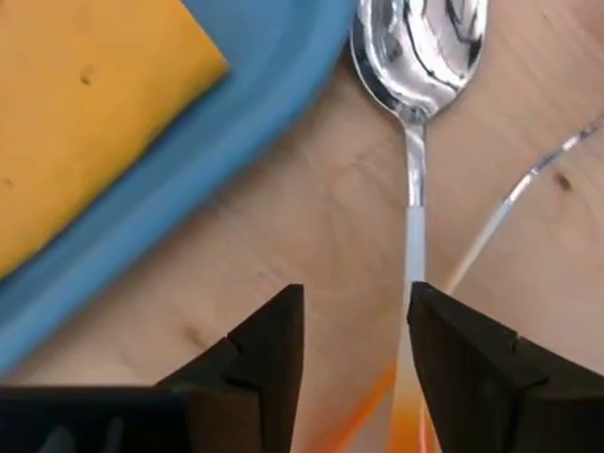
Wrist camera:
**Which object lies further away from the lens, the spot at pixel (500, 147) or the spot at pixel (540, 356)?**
spot at pixel (500, 147)

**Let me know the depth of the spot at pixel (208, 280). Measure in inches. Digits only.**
6.0

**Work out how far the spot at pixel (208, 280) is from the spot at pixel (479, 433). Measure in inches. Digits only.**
4.1

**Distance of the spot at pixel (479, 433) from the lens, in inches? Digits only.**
2.7

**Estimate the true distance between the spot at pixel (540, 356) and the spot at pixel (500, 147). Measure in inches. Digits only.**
3.6

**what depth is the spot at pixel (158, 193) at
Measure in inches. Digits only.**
5.3

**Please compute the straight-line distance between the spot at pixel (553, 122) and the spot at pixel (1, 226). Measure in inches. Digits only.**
7.6

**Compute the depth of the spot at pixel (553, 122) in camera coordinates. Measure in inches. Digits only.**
5.4

